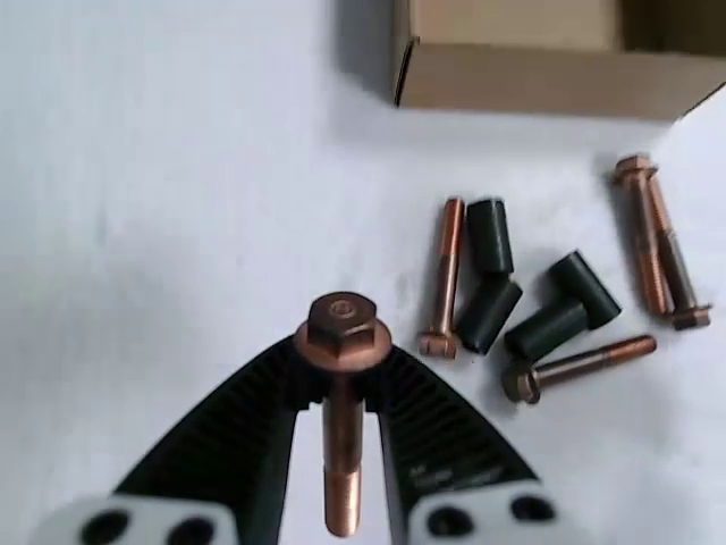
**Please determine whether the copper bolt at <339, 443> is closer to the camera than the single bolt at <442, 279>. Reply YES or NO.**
YES

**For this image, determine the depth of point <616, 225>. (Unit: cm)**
About 25.6cm

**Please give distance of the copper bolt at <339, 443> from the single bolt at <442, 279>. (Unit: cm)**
About 12.0cm

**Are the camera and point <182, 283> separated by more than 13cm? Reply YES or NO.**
YES

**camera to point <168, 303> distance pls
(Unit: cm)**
About 23.1cm

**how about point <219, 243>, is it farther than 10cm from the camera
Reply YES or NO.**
YES

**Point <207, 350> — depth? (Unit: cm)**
About 22.8cm

